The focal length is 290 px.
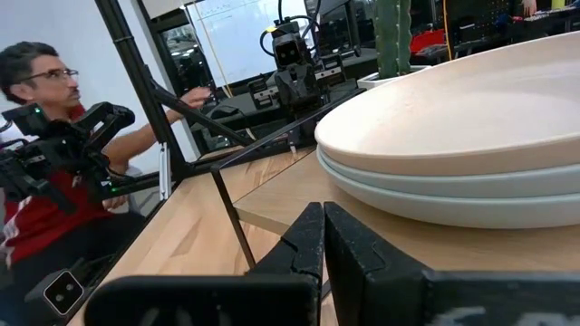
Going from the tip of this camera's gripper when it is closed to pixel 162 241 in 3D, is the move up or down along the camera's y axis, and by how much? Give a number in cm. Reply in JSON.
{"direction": "down", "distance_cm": 11.8}

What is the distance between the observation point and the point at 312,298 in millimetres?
36

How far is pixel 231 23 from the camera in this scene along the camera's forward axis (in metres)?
3.40

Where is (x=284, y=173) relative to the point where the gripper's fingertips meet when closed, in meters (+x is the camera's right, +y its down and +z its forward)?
(-0.021, -0.009, 0.155)

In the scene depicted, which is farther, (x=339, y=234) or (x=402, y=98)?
(x=402, y=98)

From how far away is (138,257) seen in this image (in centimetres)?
48.5

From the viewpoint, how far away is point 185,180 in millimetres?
789

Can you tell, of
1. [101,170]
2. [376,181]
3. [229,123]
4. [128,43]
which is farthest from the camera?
[229,123]

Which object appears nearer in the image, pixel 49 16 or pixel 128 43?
pixel 128 43

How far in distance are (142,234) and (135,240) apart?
1.6 cm

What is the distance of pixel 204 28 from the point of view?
3441mm

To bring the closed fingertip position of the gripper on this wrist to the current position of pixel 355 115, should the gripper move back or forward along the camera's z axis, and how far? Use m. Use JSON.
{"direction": "forward", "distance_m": 0.142}

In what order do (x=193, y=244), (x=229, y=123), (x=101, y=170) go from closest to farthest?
1. (x=193, y=244)
2. (x=101, y=170)
3. (x=229, y=123)

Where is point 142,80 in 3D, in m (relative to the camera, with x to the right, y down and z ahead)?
(-0.374, -0.202, 0.715)

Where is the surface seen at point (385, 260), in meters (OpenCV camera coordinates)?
(0.019, 0.021, 0.064)

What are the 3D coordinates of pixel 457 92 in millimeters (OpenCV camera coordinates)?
(134, -59, 244)

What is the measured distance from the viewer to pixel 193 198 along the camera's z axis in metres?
0.65

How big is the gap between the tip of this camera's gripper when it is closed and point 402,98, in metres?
0.20

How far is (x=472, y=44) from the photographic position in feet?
7.62

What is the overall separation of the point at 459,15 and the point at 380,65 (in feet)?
6.99

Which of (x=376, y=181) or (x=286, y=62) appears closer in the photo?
(x=376, y=181)

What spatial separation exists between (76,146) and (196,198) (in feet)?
1.32

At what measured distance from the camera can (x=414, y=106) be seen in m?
0.26

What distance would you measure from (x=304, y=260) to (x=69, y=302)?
0.47 meters

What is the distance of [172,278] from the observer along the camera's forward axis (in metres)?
0.04

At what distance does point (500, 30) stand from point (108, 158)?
2736 mm

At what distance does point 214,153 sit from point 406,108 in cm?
75.9
